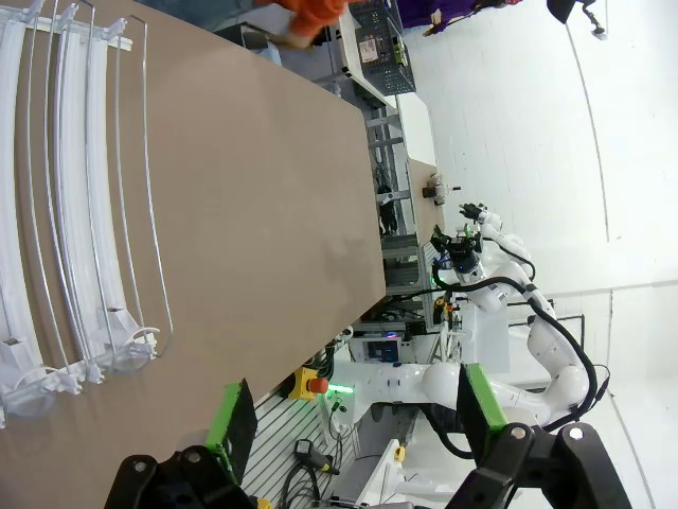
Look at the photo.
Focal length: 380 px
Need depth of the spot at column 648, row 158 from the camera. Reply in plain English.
It's about 3.15 meters away.

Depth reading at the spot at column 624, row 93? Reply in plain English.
3.17 meters from the camera.

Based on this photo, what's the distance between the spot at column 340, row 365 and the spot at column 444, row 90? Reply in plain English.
They're about 3.93 meters apart.

